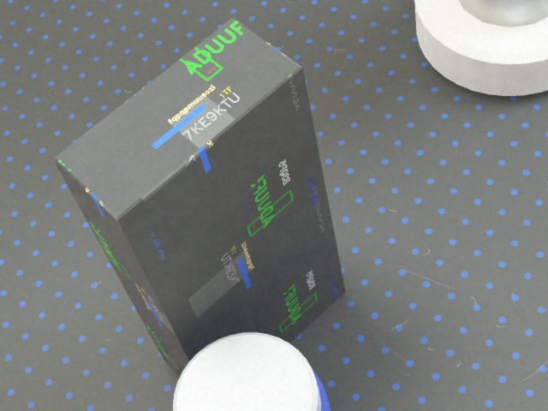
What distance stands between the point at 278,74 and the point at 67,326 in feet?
0.73

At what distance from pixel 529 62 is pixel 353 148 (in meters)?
0.10

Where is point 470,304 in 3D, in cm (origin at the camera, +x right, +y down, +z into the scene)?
(9.7, 4.9, 52.7)

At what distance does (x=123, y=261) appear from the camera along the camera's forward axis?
420 mm

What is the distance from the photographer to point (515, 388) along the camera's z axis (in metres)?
0.50

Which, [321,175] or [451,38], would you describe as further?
[451,38]

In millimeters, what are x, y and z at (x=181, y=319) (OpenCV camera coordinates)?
(-38, 47, 440)

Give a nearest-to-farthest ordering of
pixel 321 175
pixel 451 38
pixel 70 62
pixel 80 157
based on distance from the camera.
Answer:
pixel 80 157
pixel 321 175
pixel 451 38
pixel 70 62

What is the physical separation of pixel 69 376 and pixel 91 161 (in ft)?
0.62

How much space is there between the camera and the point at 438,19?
1.912 feet

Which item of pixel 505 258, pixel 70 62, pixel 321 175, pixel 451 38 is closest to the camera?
pixel 321 175

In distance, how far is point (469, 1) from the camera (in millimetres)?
573

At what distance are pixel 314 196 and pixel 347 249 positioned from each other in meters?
0.10

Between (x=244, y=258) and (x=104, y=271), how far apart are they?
0.14 m

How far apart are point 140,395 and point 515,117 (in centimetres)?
24.9

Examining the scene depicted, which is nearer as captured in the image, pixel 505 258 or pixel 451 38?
pixel 505 258

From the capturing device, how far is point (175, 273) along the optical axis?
0.42m

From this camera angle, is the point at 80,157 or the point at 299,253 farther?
the point at 299,253

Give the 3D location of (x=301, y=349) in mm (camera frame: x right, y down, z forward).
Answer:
(14, 71, 527)

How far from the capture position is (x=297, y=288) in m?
0.50

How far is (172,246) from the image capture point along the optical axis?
0.40 meters

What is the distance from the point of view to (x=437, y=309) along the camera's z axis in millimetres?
528

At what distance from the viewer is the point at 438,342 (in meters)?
0.52
